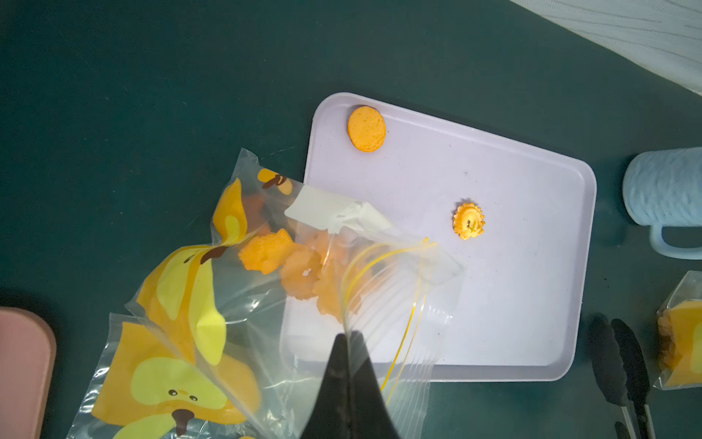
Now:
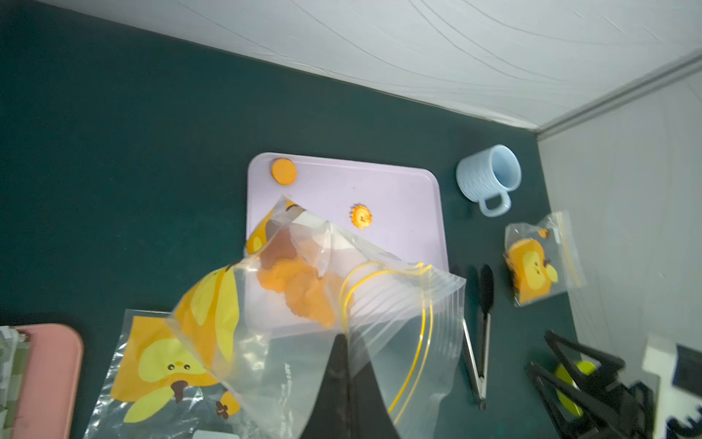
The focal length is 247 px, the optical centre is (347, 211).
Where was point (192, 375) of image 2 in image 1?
[200, 407]
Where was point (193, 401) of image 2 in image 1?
[199, 434]
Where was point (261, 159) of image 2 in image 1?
[336, 102]
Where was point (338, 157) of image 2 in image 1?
[452, 118]
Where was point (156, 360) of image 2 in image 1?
[154, 380]
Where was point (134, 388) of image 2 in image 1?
[123, 409]
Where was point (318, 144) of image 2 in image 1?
[425, 90]
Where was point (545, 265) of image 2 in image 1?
out of view
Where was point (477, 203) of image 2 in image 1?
[647, 229]
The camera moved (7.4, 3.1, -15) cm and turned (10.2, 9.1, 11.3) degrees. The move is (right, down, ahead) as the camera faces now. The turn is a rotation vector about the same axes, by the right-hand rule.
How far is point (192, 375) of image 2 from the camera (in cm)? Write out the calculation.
Match in image 1: (200, 407)
Lens distortion: small, but non-square pixels can throw off triangulation
Depth by eye ≈ 31.8 cm
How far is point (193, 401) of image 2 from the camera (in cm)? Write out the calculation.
Match in image 1: (199, 434)
Lens distortion: small, but non-square pixels can throw off triangulation
Depth by eye ≈ 31.6 cm
